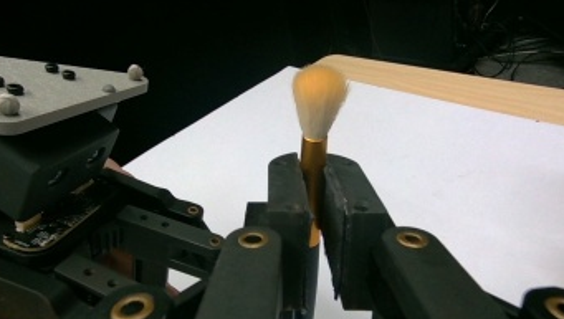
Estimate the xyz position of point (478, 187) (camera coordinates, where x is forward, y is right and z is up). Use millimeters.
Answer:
(318, 174, -25)

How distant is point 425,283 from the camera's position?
59 mm

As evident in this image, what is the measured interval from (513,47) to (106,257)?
2.03 metres

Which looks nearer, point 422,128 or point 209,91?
point 422,128

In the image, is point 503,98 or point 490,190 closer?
point 490,190

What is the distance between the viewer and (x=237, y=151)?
18.50 inches

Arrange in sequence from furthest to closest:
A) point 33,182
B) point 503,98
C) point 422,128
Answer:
point 503,98 → point 422,128 → point 33,182

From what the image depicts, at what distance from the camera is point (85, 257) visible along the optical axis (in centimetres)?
14.1

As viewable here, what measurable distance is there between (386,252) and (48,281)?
0.11 m

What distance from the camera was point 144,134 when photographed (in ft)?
3.91

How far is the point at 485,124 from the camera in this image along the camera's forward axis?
382 mm

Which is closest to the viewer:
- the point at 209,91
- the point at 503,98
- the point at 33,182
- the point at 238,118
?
the point at 33,182

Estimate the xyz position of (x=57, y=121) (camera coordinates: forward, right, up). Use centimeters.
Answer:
(12.5, -7.9, 1.3)

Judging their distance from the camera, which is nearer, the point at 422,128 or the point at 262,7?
the point at 422,128

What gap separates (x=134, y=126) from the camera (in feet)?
3.80

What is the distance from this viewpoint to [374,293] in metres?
0.08

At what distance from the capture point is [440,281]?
59 millimetres

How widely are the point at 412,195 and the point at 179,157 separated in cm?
31.1

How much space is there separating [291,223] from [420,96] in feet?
1.42

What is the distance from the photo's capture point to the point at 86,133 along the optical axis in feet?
0.47

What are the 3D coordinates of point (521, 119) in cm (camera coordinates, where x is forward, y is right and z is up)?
(37.4, 25.0, 4.1)

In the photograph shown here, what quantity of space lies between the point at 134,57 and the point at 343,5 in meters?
0.84

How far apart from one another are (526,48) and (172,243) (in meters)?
2.00
